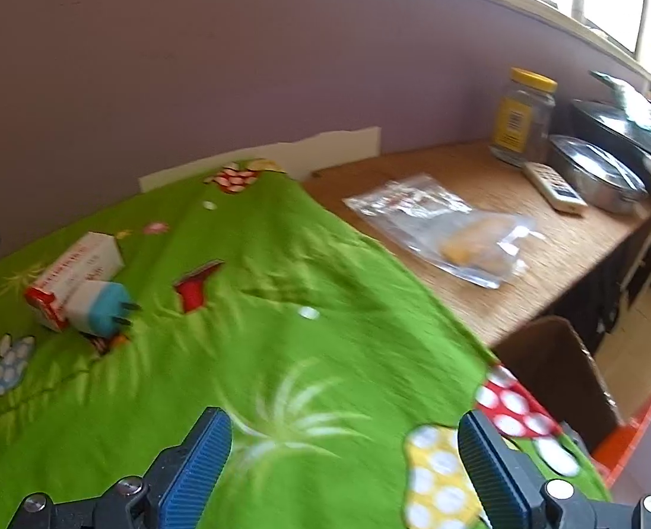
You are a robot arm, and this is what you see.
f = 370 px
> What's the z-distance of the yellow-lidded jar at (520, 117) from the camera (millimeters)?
about 460 millimeters
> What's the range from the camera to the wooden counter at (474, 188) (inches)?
about 17.1 inches
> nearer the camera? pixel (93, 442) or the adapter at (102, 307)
pixel (93, 442)
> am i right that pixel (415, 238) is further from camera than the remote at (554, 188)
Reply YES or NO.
NO
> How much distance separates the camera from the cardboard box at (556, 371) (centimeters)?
about 42.2 centimeters
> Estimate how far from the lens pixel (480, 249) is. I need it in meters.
about 0.290 meters
